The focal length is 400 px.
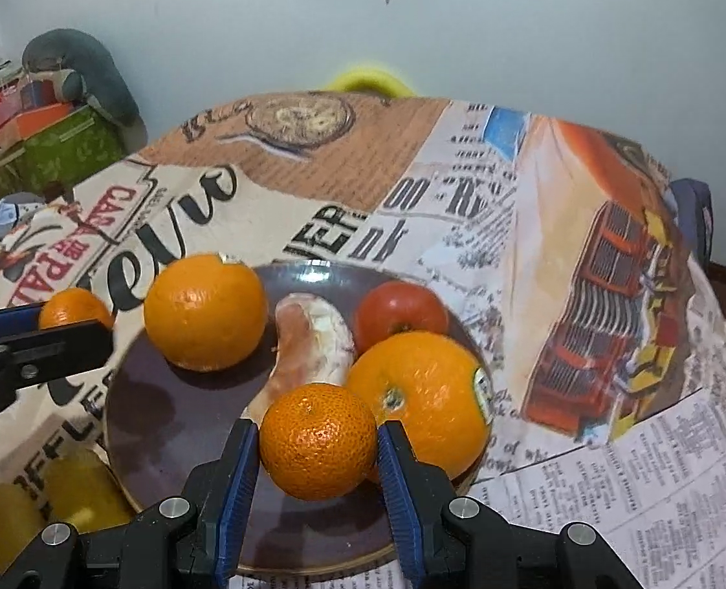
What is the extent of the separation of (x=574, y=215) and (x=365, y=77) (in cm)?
99.1

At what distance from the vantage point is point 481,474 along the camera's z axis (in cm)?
16.4

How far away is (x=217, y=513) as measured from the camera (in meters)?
0.069

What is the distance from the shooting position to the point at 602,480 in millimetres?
153

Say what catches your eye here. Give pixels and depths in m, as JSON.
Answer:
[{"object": "mandarin", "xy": [318, 441], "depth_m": 0.102}, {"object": "plate", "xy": [171, 419], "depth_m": 0.179}]

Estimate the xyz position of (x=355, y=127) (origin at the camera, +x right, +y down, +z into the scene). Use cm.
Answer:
(-0.5, -19.9, 45.0)

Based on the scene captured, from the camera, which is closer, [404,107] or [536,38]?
[404,107]

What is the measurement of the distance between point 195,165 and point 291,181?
114mm

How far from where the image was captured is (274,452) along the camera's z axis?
10.3cm

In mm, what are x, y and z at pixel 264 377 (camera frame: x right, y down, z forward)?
(-52, 44, 206)

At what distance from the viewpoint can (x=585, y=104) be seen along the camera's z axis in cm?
99.2

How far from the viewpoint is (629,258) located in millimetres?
278

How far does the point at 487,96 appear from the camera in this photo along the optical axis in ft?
3.512

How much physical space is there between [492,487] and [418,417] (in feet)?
0.210

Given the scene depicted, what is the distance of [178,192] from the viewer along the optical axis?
1.166ft

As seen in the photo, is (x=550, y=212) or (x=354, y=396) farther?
(x=550, y=212)

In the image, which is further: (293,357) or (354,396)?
(293,357)

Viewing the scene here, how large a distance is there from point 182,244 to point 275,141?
0.575ft
